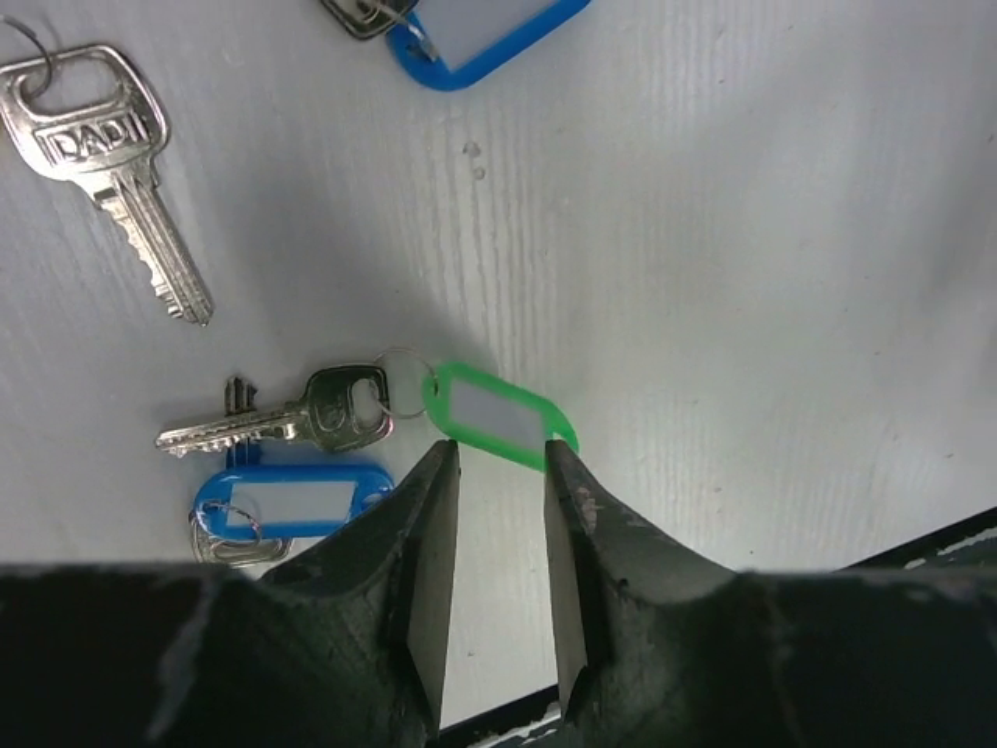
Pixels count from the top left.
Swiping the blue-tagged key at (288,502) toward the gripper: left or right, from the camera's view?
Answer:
right
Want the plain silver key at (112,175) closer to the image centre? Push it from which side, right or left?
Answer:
left
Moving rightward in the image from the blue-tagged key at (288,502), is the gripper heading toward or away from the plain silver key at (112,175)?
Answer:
away from
